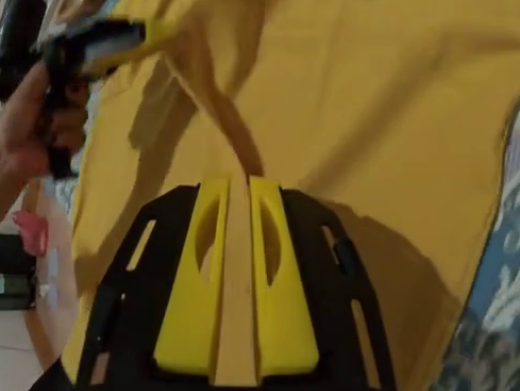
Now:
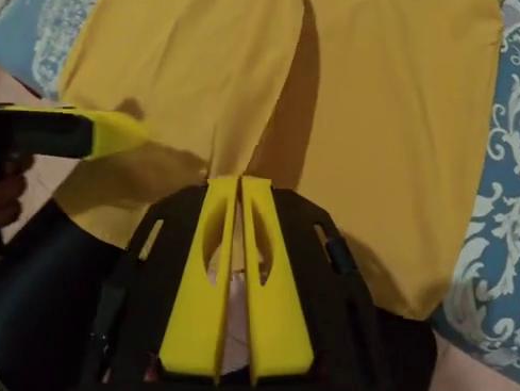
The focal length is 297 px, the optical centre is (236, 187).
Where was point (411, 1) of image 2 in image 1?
[353, 167]
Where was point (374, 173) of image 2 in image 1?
out of view
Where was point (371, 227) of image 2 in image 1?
out of view
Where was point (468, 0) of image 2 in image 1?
[439, 151]
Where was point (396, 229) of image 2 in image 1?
out of view
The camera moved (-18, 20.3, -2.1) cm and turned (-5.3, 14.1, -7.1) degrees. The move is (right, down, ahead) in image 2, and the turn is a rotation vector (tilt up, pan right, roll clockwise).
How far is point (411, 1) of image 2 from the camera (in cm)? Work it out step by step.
Same point in image 1: (353, 167)
Lens distortion: too large to triangulate
Estimated depth ≈ 30.2 cm
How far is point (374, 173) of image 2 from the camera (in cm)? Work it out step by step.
Same point in image 1: out of view, so can't triangulate
Estimated depth ≈ 30.0 cm
